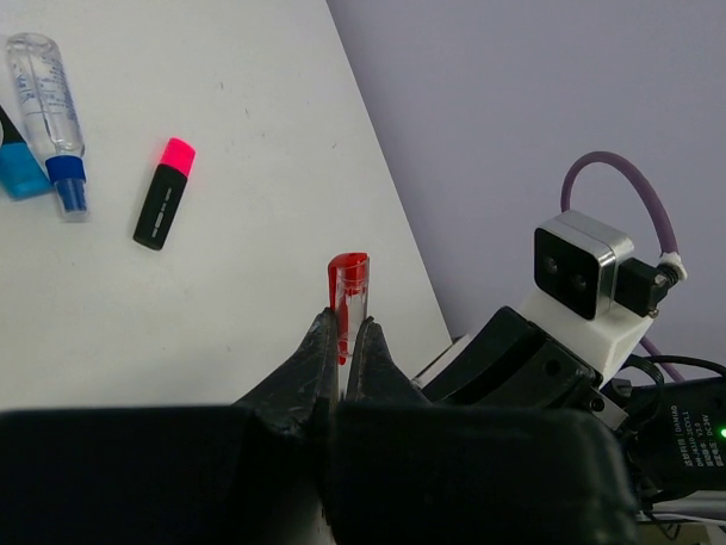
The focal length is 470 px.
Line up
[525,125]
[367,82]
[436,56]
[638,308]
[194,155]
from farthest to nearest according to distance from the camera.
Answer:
[367,82] → [436,56] → [525,125] → [194,155] → [638,308]

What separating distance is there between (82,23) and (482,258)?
0.57 meters

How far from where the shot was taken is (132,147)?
1.306 feet

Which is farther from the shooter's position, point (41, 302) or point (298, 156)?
point (298, 156)

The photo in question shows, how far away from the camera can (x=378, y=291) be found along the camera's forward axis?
621 mm

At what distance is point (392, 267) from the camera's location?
0.67m

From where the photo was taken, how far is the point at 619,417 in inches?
7.88

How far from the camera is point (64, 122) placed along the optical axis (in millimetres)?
333

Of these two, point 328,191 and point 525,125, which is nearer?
point 328,191

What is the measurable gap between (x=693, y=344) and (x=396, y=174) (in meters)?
0.49

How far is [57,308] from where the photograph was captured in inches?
12.52

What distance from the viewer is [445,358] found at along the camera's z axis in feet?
2.28

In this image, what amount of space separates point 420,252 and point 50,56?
0.56m

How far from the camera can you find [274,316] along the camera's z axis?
1.536 feet

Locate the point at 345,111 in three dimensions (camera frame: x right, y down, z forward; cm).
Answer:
(-2.6, -23.5, 68.7)

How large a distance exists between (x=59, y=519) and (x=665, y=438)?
0.28 m

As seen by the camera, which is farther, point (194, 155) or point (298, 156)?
point (298, 156)

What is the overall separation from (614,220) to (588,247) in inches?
18.84

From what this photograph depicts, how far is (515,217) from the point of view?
69.1cm

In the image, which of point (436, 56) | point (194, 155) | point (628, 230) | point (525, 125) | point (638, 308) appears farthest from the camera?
point (436, 56)

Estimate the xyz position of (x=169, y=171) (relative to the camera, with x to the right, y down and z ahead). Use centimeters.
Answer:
(-16.5, -8.6, 40.1)

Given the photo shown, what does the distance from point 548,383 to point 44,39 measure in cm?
40.0

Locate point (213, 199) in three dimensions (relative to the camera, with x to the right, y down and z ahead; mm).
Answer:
(-142, -69, 450)
